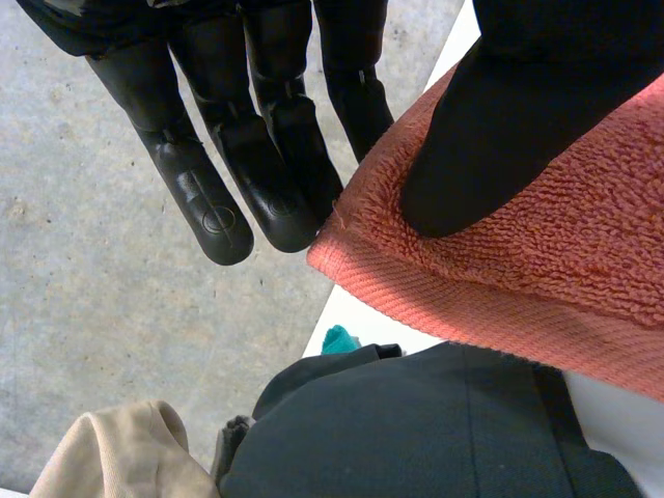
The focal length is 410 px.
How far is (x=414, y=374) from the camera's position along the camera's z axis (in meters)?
0.21

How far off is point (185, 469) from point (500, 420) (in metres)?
0.15

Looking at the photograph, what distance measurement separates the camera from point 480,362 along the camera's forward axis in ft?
0.69

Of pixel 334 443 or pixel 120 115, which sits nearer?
pixel 334 443

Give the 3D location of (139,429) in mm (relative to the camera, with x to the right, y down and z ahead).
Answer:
(-94, 86, 196)

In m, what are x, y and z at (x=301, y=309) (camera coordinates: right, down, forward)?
(-0.046, 0.084, 0.596)

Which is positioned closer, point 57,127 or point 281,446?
point 281,446

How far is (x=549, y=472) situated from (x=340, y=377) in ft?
0.36

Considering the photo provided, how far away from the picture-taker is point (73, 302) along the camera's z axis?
518 millimetres

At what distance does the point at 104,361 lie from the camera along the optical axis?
0.53 metres

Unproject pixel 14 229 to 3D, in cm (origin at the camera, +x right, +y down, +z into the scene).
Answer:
(-39.2, -2.8, 49.6)

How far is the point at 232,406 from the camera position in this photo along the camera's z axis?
1.899ft

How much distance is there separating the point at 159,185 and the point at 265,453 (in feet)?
1.45

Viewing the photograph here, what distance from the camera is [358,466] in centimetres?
16.3

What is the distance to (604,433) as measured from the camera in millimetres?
166

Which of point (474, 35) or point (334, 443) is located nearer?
point (334, 443)

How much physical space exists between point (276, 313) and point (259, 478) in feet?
1.36

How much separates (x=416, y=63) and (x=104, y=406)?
0.66 metres

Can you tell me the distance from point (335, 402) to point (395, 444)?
43 millimetres

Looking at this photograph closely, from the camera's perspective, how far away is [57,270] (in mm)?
511

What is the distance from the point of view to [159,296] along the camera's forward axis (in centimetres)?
54.4
